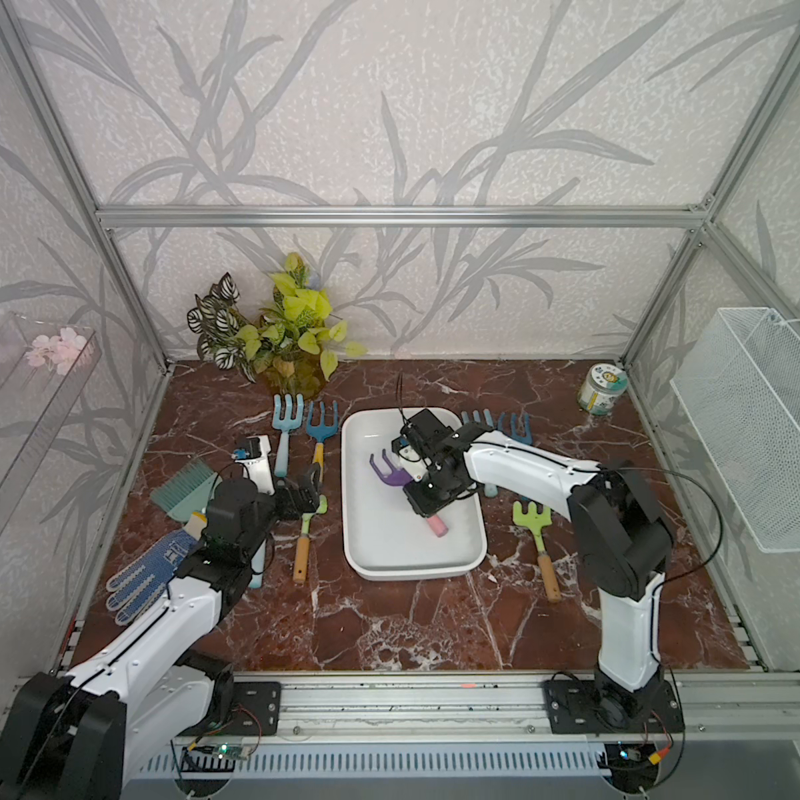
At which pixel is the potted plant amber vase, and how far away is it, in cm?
(289, 343), 102.2 cm
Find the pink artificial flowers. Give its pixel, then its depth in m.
(61, 352), 0.781 m
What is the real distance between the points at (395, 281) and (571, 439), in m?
0.525
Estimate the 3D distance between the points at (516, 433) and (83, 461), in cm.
89.0
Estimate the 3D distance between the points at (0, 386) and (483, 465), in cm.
73.0
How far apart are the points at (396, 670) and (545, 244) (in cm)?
86.8
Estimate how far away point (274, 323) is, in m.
0.967
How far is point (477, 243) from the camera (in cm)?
103.5
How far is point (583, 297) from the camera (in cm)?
114.3
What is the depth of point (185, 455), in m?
1.051
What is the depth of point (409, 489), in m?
0.846
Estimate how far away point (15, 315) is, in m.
0.762
